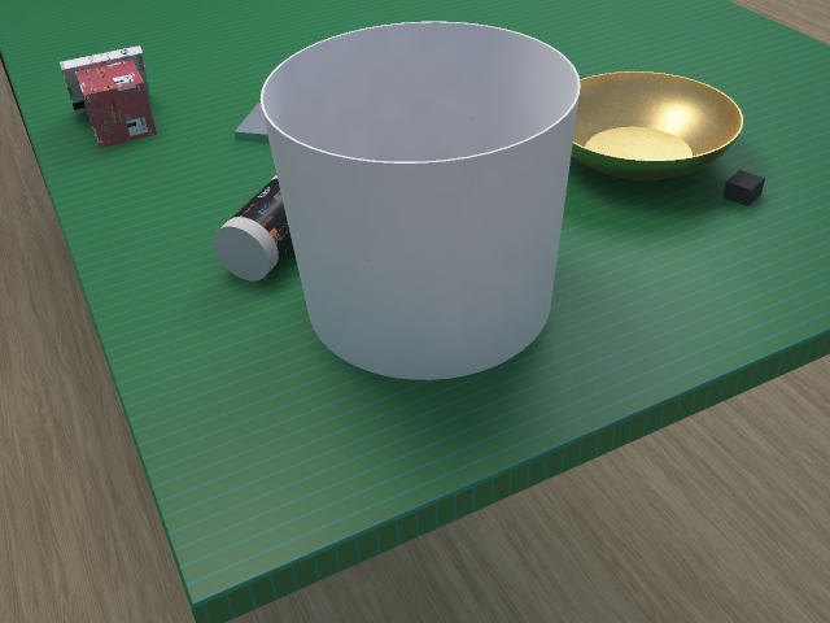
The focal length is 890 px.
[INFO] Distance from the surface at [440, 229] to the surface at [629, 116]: 17.5 inches
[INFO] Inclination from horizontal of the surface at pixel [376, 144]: 87°
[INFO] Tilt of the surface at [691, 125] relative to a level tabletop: 37°
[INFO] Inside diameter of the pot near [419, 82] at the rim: 8.5 inches
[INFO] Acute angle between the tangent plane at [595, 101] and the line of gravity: 43°
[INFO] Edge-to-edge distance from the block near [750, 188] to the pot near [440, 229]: 8.0 inches
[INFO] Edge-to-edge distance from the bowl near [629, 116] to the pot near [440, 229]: 4.0 inches
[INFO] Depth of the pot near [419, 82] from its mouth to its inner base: 7.3 inches
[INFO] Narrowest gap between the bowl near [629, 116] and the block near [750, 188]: 0.8 inches
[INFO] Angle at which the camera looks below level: 39°
